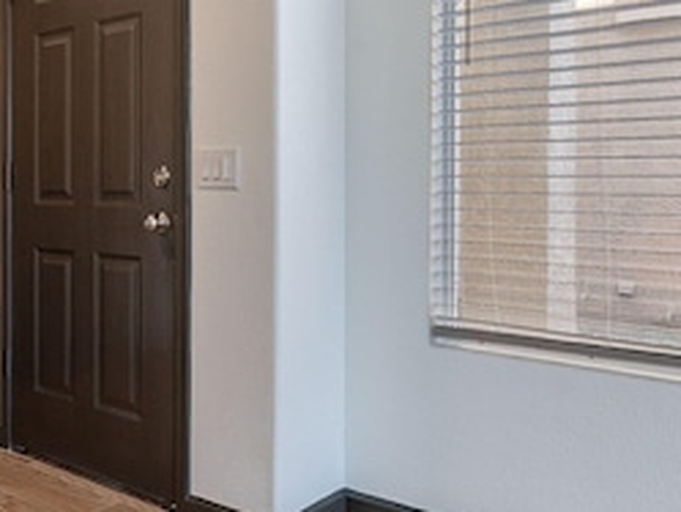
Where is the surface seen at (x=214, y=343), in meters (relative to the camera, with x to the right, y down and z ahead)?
(-0.40, 0.26, 2.39)

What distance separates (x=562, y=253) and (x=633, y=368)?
0.33m

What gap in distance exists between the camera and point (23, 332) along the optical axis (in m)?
2.94

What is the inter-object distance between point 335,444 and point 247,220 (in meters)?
0.78

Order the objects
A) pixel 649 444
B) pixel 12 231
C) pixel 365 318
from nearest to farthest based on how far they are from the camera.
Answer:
pixel 649 444
pixel 365 318
pixel 12 231

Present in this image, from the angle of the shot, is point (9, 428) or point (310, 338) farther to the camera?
point (9, 428)

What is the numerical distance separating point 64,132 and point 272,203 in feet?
3.28

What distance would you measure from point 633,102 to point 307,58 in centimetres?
89

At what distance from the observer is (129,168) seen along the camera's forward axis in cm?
255

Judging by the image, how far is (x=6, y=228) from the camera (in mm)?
2942

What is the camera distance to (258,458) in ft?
7.59

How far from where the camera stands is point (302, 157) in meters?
2.30

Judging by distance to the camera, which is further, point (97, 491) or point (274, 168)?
point (97, 491)

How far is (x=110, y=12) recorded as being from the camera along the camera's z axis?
254 cm

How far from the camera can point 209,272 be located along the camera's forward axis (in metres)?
2.38

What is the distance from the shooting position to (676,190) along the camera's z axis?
79.6 inches

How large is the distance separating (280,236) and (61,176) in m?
1.02

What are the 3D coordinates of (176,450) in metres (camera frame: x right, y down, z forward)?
(-0.54, 0.61, 2.49)

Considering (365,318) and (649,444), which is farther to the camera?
(365,318)

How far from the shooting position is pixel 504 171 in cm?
225

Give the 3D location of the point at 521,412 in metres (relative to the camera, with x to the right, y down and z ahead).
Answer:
(0.48, 0.42, 2.25)

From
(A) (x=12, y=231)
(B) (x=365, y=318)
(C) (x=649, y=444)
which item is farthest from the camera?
(A) (x=12, y=231)

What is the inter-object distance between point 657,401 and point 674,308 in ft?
0.76
